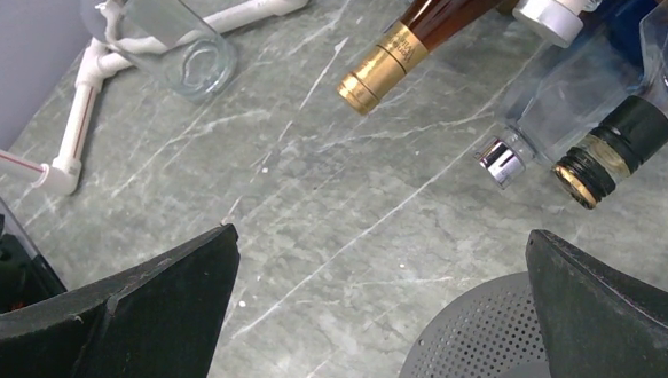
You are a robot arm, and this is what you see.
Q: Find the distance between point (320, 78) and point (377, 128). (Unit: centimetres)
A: 11.0 centimeters
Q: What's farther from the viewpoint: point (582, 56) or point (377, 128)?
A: Point (377, 128)
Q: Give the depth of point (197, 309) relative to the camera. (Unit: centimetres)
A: 12.7 centimeters
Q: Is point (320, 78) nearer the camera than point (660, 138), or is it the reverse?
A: Point (660, 138)
